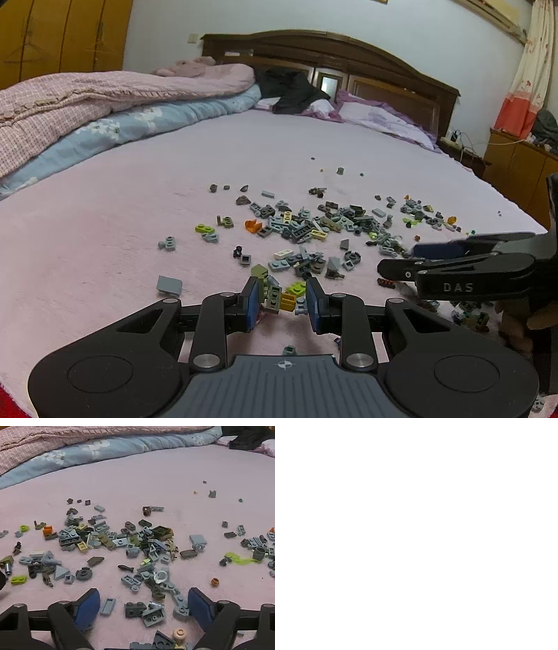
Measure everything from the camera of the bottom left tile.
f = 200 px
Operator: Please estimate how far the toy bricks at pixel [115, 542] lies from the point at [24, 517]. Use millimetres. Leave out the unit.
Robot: 174
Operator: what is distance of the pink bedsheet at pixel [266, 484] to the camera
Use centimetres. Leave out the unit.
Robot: 43.5
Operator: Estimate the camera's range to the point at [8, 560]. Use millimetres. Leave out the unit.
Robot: 188
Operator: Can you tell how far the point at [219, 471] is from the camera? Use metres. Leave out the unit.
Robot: 0.520
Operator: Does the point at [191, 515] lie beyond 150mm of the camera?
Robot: yes
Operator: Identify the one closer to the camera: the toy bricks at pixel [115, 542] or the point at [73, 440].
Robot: toy bricks at pixel [115, 542]
